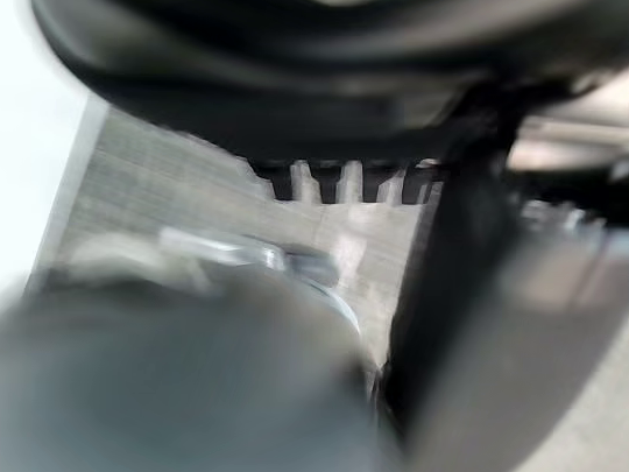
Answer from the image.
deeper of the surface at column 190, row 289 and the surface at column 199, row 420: surface at column 190, row 289
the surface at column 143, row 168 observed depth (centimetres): 58.3
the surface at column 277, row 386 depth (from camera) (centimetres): 7.1
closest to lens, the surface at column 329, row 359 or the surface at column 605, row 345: surface at column 605, row 345
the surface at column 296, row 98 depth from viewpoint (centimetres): 4.5
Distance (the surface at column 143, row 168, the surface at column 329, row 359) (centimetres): 58.8
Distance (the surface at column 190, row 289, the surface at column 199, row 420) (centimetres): 3.4
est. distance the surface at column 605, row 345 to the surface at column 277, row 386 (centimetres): 5.7
